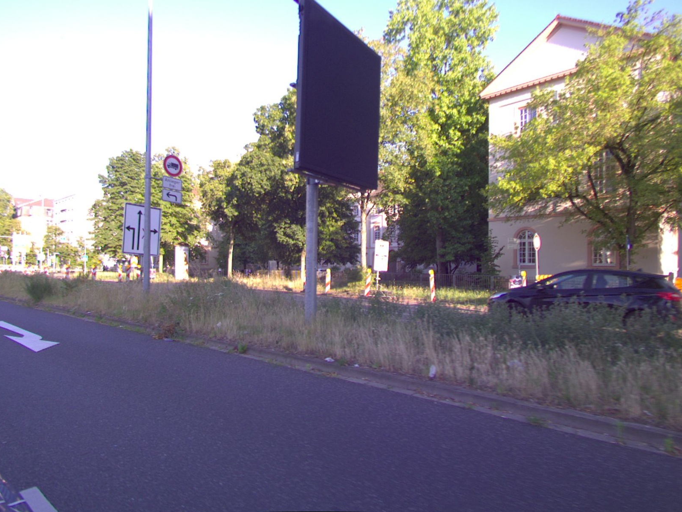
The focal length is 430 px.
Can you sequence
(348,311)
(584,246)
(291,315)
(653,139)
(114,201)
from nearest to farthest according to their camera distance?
(291,315)
(348,311)
(653,139)
(584,246)
(114,201)

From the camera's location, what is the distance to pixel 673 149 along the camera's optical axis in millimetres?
16196

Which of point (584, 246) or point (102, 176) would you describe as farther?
point (102, 176)

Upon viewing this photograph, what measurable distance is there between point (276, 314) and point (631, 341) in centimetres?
570

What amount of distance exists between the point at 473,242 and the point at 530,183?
1123 centimetres

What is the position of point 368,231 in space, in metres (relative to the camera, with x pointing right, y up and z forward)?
(4.34, 3.81, 68.36)

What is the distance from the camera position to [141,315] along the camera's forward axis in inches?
375

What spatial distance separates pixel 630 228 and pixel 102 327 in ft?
72.1

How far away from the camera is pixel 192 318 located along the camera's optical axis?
8291mm

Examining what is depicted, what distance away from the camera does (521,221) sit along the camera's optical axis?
87.7 ft

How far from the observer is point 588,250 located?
24.1 m

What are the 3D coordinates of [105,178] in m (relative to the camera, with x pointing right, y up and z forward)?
(-31.24, 9.94, 54.73)

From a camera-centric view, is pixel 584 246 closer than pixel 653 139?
No

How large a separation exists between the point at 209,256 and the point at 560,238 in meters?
60.1

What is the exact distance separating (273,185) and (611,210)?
18.1m

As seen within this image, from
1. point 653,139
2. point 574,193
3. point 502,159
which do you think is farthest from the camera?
point 502,159

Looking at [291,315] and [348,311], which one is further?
[348,311]

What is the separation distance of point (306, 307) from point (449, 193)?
70.2ft

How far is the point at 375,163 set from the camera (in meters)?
8.54

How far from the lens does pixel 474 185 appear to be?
3253 centimetres

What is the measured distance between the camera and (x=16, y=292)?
16.5 m

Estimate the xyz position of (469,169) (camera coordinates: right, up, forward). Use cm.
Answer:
(1034, 680, 3488)

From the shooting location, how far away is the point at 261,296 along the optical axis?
9333mm
